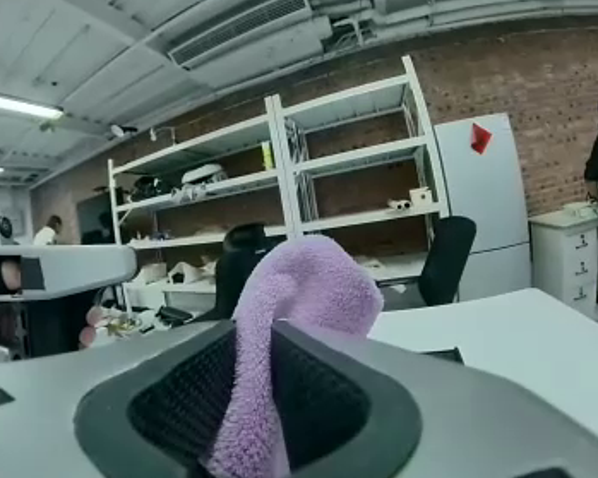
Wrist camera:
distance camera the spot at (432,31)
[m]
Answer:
roughly 1.968 m
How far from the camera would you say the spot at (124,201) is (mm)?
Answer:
roughly 2560 mm
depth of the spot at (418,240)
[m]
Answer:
roughly 2.315 m
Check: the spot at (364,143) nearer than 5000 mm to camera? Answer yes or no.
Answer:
yes
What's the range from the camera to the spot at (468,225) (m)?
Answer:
roughly 1.062 m
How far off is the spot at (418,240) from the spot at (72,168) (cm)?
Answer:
roughly 566.1 cm
